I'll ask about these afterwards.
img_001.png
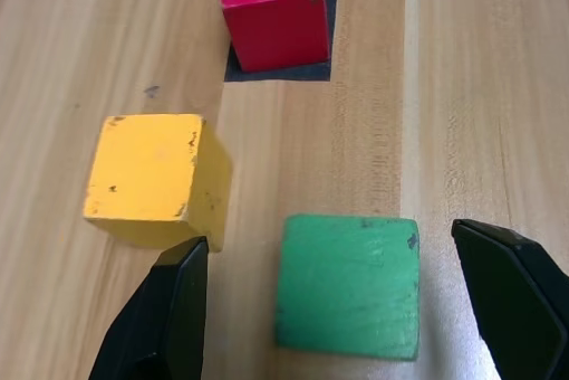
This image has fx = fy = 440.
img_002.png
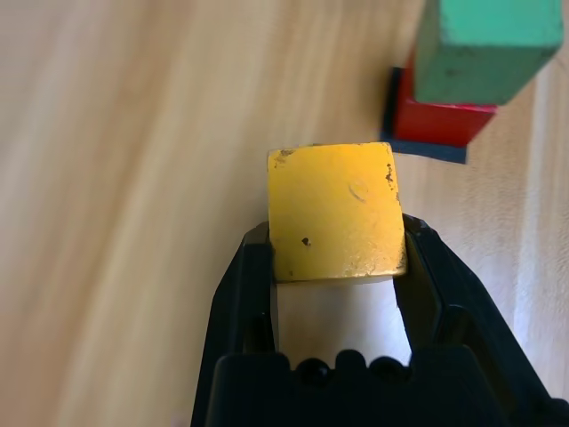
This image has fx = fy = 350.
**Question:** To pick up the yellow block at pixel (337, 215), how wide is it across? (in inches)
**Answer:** 1.6

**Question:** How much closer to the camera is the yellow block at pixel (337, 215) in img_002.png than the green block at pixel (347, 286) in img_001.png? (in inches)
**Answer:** 0.9

